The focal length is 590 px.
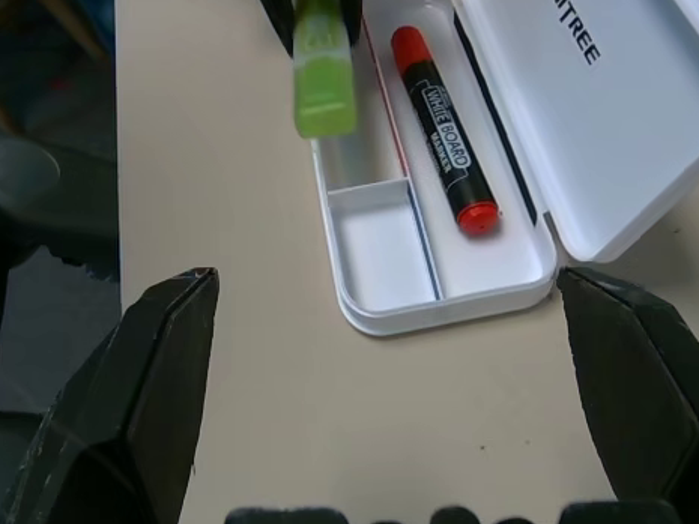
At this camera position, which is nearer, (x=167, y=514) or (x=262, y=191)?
(x=167, y=514)

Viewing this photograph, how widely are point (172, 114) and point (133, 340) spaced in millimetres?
235

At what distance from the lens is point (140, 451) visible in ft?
0.258

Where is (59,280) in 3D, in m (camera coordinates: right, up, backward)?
(-0.583, -0.037, -1.179)

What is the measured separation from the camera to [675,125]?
0.606 feet

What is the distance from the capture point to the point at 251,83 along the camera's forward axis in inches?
12.13

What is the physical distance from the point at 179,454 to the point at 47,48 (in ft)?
6.188

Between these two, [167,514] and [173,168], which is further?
[173,168]

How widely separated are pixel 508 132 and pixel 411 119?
0.156 feet

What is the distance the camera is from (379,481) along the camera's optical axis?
20.2 centimetres

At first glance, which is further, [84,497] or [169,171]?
[169,171]

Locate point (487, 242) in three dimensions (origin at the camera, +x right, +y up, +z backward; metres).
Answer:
(0.057, 0.008, -0.244)

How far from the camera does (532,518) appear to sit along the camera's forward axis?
0.192 m

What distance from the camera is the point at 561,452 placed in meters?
0.202

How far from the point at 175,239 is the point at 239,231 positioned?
0.029 meters

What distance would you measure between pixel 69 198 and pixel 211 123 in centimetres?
24.1

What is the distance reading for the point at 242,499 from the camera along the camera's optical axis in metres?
0.202

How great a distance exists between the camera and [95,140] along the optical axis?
145.2 centimetres

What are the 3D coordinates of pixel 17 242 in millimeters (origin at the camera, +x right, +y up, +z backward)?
(-269, 16, -474)

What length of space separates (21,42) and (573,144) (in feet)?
6.178

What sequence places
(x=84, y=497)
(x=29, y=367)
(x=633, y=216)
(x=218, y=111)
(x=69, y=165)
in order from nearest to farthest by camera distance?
1. (x=84, y=497)
2. (x=633, y=216)
3. (x=218, y=111)
4. (x=69, y=165)
5. (x=29, y=367)

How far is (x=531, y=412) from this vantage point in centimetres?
21.0

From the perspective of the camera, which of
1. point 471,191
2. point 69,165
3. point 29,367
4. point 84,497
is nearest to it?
point 84,497
